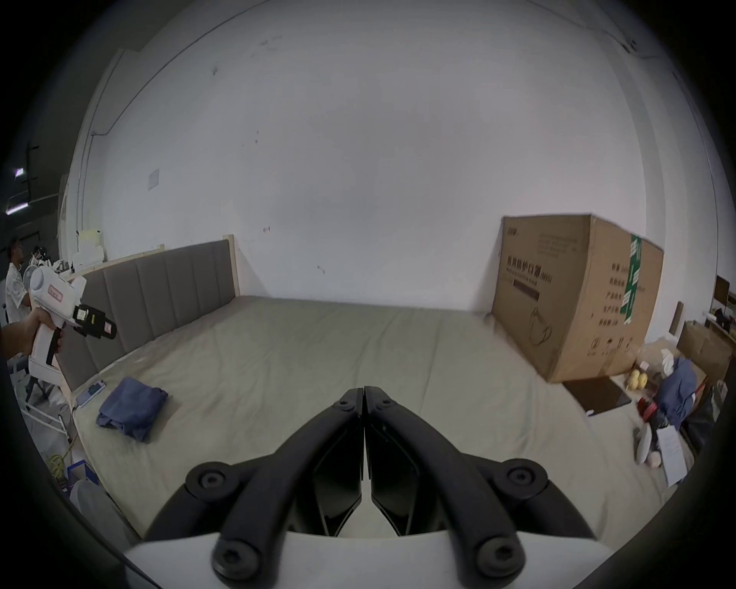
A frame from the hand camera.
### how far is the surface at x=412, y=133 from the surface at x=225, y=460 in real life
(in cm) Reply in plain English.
The Euclidean distance from the surface at x=225, y=460 to the surface at x=412, y=133 measures 133.5 cm.

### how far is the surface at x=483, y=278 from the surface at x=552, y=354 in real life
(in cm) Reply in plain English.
The Euclidean distance from the surface at x=552, y=354 to the surface at x=483, y=278 measures 59.2 cm.

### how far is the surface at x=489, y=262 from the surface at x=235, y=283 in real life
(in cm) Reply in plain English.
The Euclidean distance from the surface at x=235, y=283 to the surface at x=489, y=262 measures 146.9 cm.

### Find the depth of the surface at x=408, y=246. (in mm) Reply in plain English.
The range from the camera to the surface at x=408, y=246 is 1034 mm.

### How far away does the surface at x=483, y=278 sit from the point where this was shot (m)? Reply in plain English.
In this image, the depth of the surface at x=483, y=278 is roughly 1.017 m.

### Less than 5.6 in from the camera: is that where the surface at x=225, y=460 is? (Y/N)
N.

